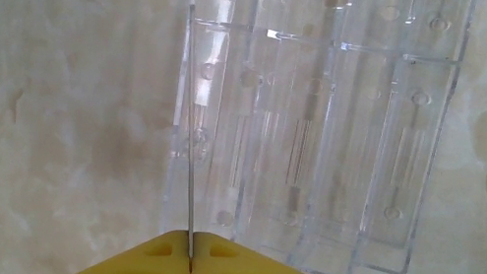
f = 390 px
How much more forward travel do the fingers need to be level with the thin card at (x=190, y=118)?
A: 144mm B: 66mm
A: 144mm
